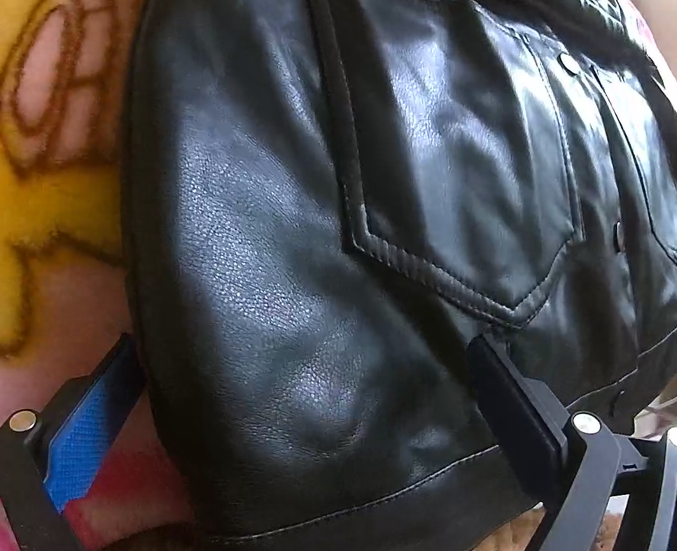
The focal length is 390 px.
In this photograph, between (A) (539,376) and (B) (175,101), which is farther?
(A) (539,376)

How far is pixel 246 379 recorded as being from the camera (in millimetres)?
87

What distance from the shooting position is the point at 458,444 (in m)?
0.117

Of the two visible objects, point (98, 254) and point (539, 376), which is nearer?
point (98, 254)

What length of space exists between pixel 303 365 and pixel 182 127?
6.7cm

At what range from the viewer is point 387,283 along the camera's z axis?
11.3 centimetres

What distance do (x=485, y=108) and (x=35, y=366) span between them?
17.6 centimetres

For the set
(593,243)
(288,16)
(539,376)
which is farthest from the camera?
(593,243)

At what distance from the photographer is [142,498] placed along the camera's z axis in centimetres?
8.8

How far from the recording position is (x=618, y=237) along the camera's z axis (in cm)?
18.2

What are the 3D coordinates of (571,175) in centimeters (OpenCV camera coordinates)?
(11.3, -4.4, 16.0)

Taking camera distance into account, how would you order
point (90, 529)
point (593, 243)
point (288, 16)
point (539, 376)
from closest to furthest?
1. point (90, 529)
2. point (288, 16)
3. point (539, 376)
4. point (593, 243)

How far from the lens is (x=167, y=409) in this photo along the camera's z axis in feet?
0.267

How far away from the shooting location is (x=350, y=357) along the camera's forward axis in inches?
4.12

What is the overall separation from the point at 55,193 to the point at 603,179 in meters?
0.248

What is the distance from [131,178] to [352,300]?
66 millimetres

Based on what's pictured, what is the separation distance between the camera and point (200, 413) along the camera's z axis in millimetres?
81

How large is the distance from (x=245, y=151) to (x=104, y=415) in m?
0.077

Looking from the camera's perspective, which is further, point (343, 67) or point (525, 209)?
point (525, 209)

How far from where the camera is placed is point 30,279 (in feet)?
0.270

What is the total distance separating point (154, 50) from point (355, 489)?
134 millimetres

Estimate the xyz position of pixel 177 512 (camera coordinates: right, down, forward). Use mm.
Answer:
(-44, 70, 91)

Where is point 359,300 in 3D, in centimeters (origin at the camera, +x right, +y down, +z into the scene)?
(0.6, 0.7, 10.9)
